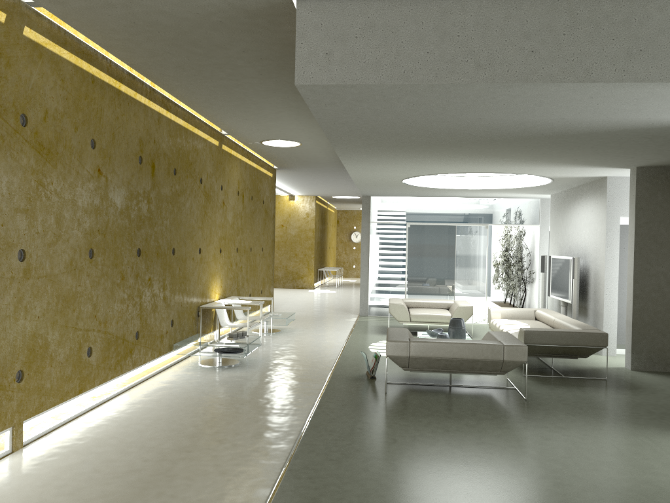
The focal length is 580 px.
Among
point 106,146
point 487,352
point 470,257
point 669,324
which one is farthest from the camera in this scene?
point 470,257

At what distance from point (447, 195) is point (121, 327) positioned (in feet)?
27.2

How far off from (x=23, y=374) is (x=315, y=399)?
2.71 m

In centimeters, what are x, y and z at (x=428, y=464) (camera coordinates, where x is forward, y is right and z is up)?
(423, 68, -155)

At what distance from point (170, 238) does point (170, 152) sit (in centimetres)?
104

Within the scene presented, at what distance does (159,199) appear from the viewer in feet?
22.4

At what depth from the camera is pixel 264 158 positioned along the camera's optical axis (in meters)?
12.2

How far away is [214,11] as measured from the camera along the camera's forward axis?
433cm

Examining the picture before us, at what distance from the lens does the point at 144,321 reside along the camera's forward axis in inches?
255

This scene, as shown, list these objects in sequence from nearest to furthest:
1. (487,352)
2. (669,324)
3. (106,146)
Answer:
(106,146), (487,352), (669,324)

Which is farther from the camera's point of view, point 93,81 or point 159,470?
point 93,81

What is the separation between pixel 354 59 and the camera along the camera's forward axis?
13.3 feet

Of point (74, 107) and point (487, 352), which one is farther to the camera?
point (487, 352)

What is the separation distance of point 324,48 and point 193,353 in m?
4.54

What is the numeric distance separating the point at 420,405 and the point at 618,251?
4.74 metres

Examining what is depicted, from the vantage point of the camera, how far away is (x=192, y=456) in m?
4.28

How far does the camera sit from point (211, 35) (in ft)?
15.8

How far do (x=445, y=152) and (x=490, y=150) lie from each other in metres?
0.52

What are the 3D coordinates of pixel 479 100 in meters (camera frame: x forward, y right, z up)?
(4.41, 1.10, 1.15)

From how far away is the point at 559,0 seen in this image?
12.8ft

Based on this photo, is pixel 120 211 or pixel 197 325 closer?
pixel 120 211

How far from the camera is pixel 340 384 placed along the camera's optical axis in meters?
6.60

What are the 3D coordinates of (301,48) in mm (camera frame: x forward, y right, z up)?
(4079, -237, 1428)
